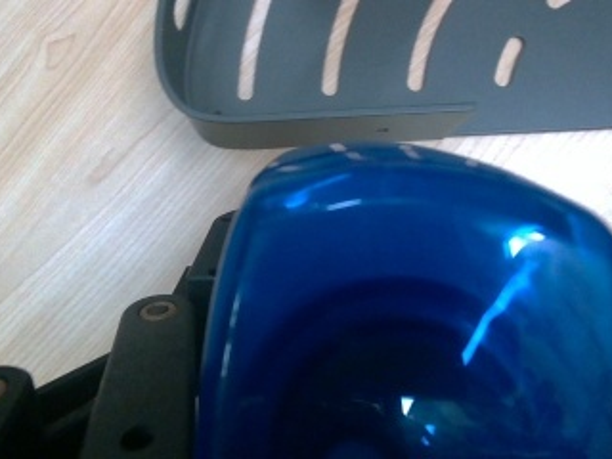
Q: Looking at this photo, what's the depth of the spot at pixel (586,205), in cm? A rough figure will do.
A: 20 cm
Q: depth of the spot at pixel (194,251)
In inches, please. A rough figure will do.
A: 8 in
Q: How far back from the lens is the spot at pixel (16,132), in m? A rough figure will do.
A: 0.20 m
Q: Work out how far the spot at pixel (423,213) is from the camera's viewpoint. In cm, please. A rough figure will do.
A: 7 cm
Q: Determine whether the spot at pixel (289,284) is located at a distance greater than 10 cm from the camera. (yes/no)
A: No
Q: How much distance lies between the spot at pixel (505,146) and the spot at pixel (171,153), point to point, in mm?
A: 159 mm
